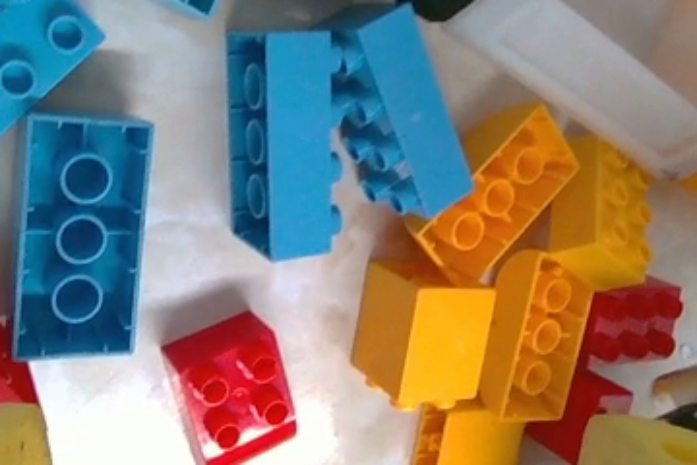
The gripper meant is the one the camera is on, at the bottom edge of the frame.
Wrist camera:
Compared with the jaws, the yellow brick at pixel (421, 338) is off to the right.
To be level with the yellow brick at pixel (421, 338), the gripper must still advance 124 mm.
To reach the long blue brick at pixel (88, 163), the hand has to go left.
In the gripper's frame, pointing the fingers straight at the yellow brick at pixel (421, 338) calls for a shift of 33 mm right and 82 mm down.
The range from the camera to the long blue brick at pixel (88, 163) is 198 mm.
